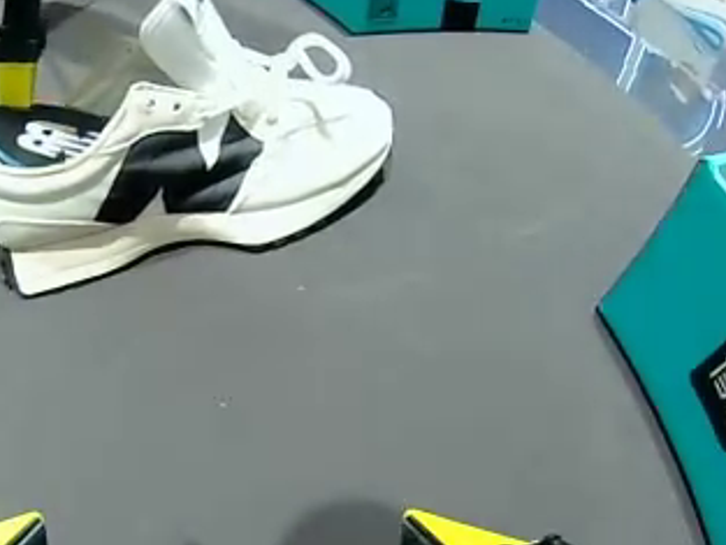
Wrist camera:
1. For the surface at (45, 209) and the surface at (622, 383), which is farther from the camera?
surface at (622, 383)
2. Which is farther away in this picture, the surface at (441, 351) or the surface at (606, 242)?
surface at (606, 242)
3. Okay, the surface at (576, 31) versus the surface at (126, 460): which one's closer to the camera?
surface at (126, 460)
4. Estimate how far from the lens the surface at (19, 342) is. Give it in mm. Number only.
242
